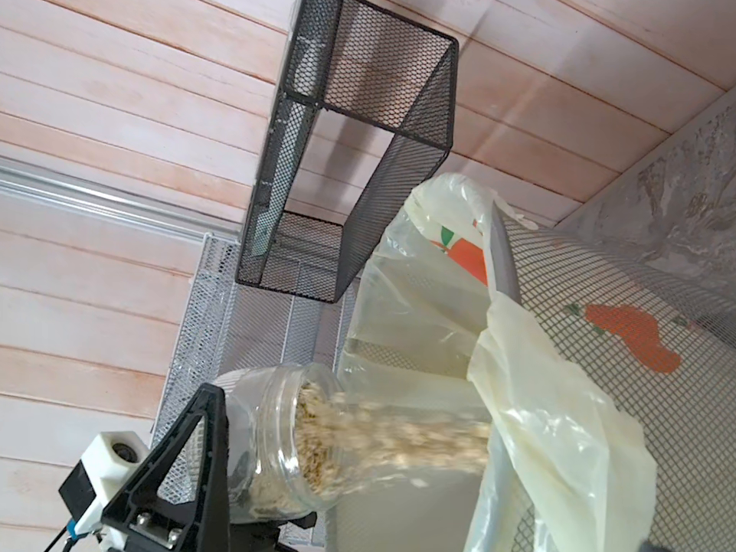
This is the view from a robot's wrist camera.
distance the cream orange-print liner at column 553, row 461 to the spot at pixel column 204, row 534	6.3 inches.
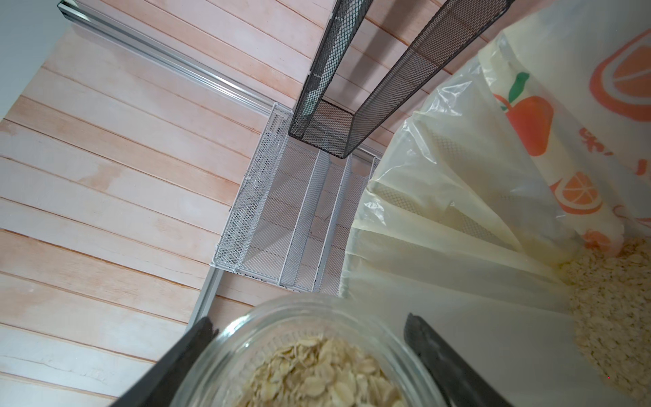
distance the spot at pixel column 495, row 228 to the liner at column 457, row 197	2.2 inches.
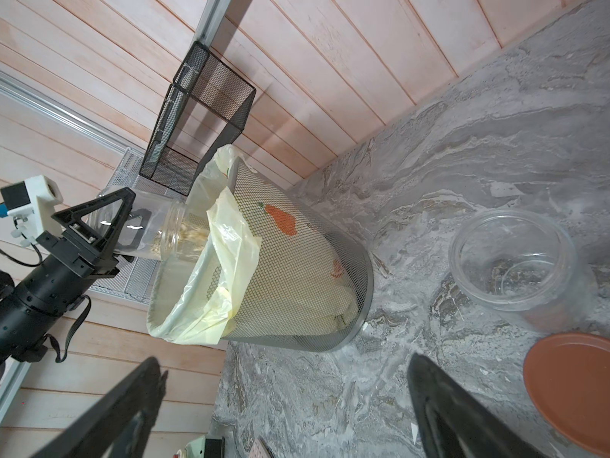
distance the empty jar at column 511, row 262 to the spot at pixel column 504, row 88	9.6 inches.
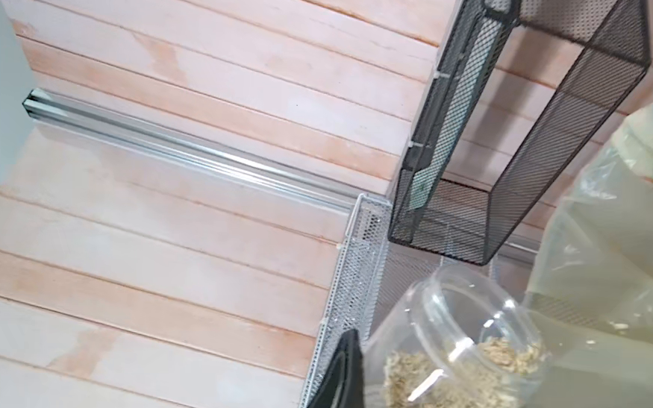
distance the spot at pixel column 345, row 207 to the spot at pixel column 255, row 407	12.2 inches.
